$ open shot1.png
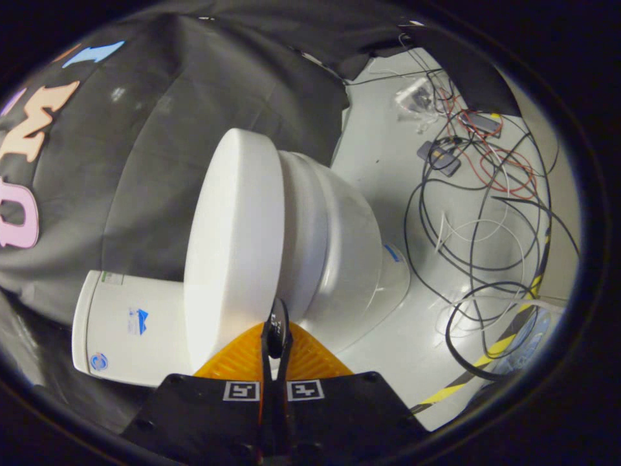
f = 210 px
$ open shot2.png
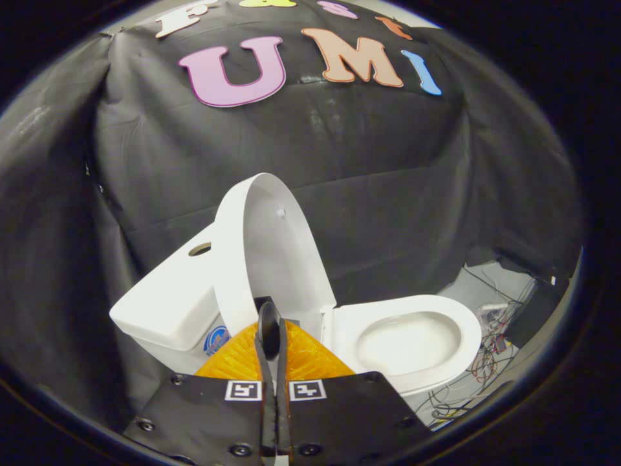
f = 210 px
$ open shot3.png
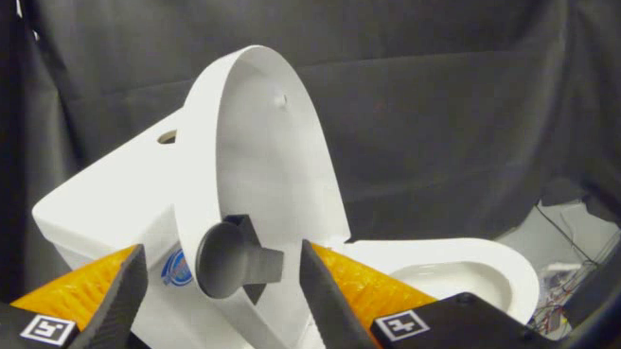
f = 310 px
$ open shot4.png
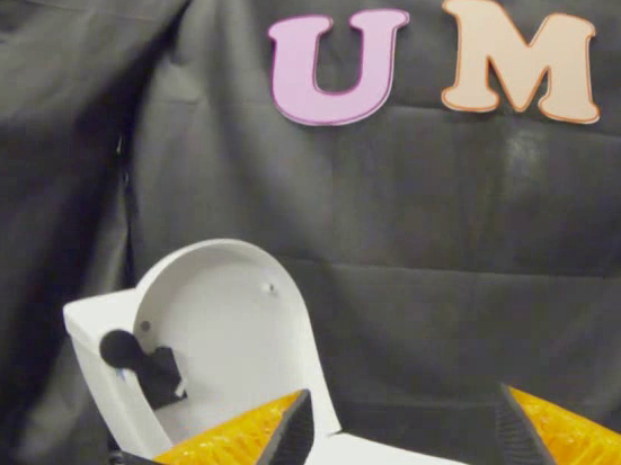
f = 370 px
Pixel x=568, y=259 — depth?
651 mm
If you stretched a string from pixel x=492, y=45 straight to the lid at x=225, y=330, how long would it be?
754 mm
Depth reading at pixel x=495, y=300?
694 mm
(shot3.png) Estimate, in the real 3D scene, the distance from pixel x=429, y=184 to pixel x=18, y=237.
922 mm
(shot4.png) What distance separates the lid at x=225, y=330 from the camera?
496 mm
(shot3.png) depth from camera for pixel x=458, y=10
581 mm
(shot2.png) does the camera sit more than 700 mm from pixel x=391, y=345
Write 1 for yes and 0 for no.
0
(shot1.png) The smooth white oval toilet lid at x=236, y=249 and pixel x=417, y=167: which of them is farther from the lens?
pixel x=417, y=167
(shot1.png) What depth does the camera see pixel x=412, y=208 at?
486 mm
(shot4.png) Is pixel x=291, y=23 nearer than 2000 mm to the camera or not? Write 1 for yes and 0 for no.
1
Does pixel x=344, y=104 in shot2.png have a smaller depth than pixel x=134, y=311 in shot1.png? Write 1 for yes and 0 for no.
0
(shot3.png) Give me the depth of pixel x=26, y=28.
351 mm
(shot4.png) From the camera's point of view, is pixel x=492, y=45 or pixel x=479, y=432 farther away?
pixel x=479, y=432
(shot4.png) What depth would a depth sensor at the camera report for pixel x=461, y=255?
705 mm
